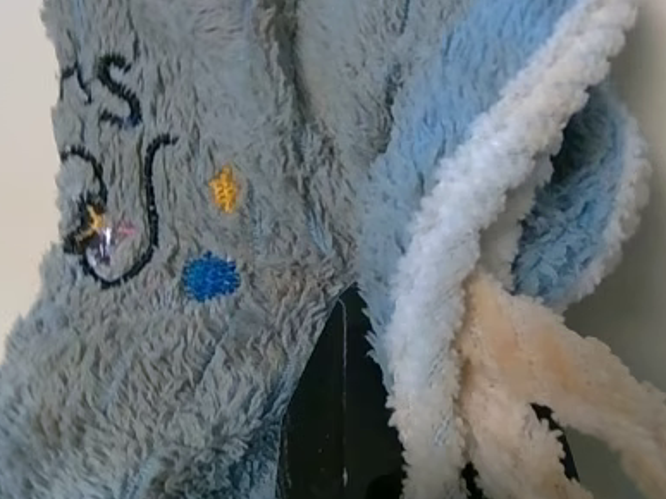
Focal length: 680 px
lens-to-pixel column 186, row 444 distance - 13 centimeters
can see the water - no
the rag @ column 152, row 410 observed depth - 13 centimeters
